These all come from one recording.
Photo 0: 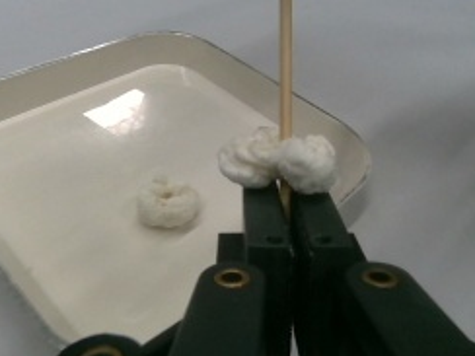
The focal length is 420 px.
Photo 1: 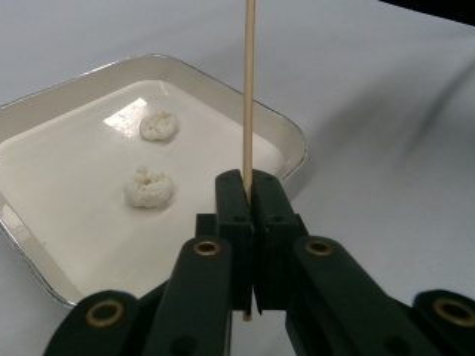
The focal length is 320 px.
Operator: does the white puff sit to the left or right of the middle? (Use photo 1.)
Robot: left
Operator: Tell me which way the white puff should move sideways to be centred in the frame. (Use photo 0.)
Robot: right
